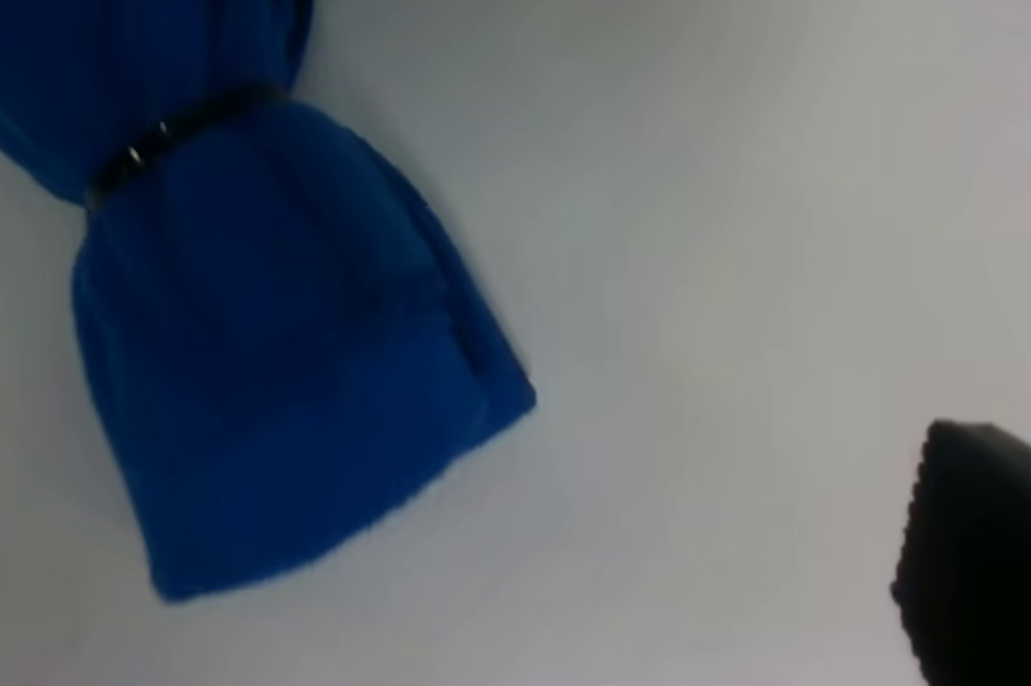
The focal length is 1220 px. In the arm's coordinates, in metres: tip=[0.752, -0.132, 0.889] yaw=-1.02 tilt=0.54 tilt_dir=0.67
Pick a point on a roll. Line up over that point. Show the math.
Roll: at (175, 225)
Where the gripper would land: (431, 454)
Error right in the image ≈ -0.042 m
Error up in the image ≈ 0.037 m
Image right, in the arm's axes = (cos(yaw), sin(yaw)) = (cos(-1.02), sin(-1.02)) = (0.523, -0.852)
Image up, in the arm's axes = (-sin(yaw), cos(yaw)) = (0.852, 0.523)
Move = error right × image right + error up × image up = -0.042 × (0.523, -0.852) + 0.037 × (0.852, 0.523) = (0.010, 0.055) m
Goal = tip + move = (0.752, -0.132) + (0.010, 0.055) = (0.762, -0.077) m
Distance to move = √(0.010² + 0.055²) = 0.056 m
Lined up to begin with (within 0.02 m)? 0.056 ≥ 0.02, so no
